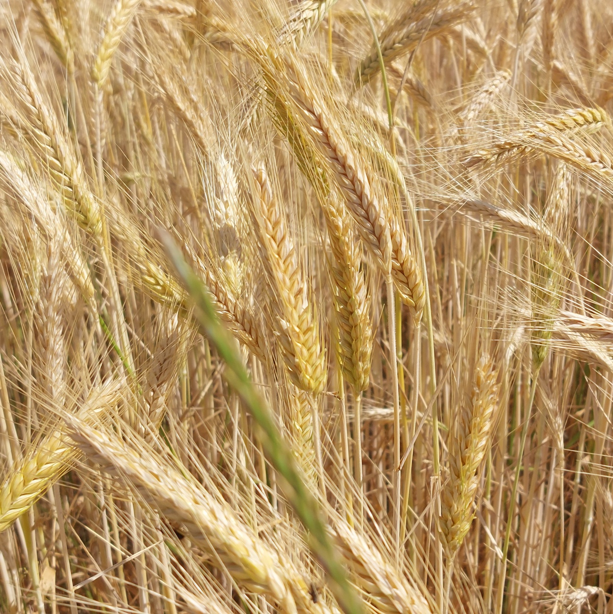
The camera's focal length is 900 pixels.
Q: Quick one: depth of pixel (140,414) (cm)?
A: 34 centimetres
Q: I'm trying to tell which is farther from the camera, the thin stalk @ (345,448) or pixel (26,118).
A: Pixel (26,118)
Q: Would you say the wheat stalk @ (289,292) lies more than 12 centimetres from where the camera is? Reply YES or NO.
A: YES
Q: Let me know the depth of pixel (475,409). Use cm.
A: 34 centimetres
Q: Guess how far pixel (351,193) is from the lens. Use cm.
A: 32 centimetres
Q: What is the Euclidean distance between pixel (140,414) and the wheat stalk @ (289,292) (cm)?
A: 8 centimetres
